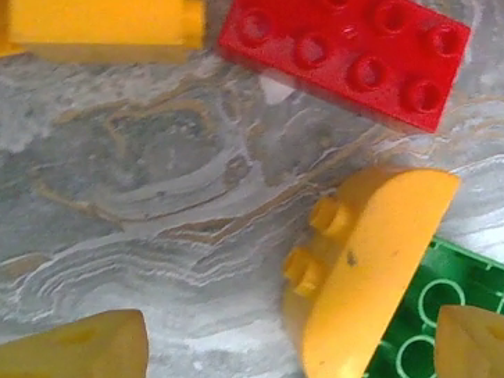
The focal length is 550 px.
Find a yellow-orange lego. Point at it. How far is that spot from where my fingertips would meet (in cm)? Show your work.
Where the fingertips would meet: pixel (289, 339), depth ~ 9.3 cm
Yellow-orange lego: pixel (350, 275), depth ~ 13.0 cm
Forward = object depth - fingertip depth = 13.0 - 9.3 = 3.7 cm
Right of the fingertips ~ 1.5 cm
Down from the fingertips ~ -0.1 cm
Total distance = sqrt(forward**2 + right**2 + down**2) = sqrt(3.7**2 + 1.5**2 + (-0.1)**2) = 4.0 cm
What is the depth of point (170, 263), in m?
0.155
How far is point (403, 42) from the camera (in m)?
0.147
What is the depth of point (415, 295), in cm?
14.6
